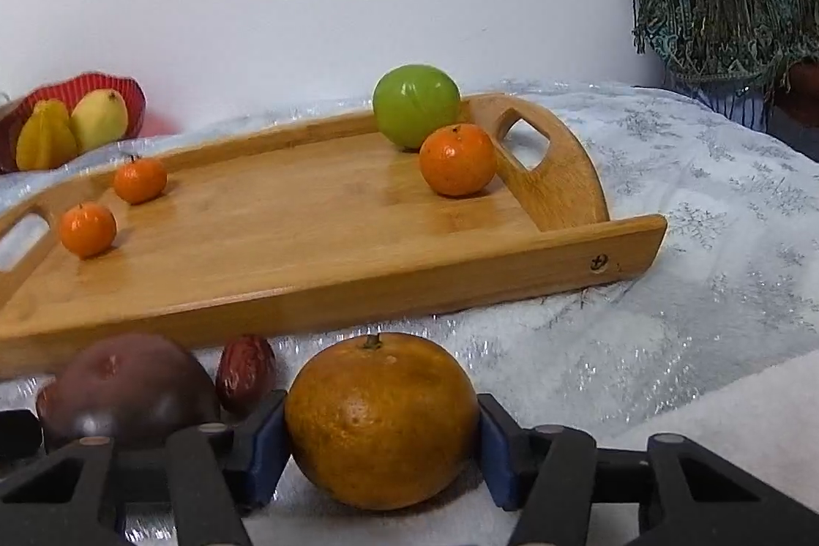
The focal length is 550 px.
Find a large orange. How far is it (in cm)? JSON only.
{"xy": [382, 419], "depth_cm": 11.2}
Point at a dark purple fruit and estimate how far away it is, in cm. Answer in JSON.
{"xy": [129, 390], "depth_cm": 15.3}
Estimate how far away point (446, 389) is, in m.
0.120
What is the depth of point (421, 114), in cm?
34.3
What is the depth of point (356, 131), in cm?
42.3
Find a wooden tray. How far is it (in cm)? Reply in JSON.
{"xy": [279, 301], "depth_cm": 20.3}
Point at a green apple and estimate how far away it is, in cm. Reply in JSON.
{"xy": [416, 106], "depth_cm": 34.1}
